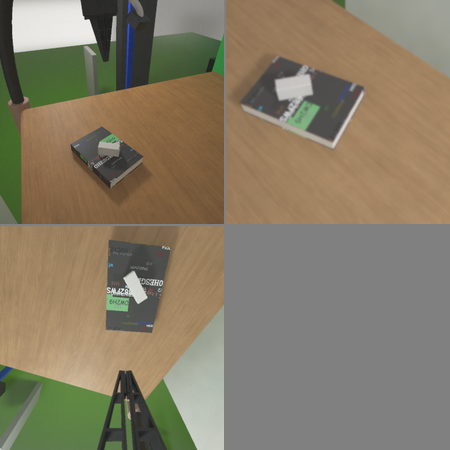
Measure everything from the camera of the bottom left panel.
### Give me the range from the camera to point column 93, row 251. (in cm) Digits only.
35

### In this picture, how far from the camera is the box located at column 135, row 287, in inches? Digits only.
13

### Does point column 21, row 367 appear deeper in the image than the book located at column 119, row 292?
Yes

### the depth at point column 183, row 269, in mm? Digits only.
357

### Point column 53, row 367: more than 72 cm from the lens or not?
No

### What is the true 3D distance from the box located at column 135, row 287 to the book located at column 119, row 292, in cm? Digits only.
5

